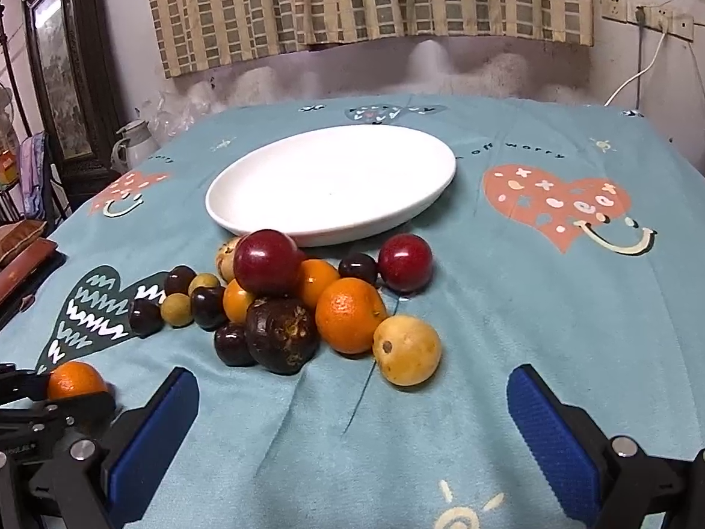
Q1. If a cover slid in from the right edge of the image, would the kettle at pixel 135,147 be hidden after or before the orange at pixel 352,309? Answer in JSON.
A1. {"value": "after"}

Q2. If an editor dragged the two together until they overlapped, respecting occlusion by depth, which of the kettle at pixel 135,147 or the yellow round fruit at pixel 405,342 would get covered? Answer in JSON.
A2. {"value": "the kettle"}

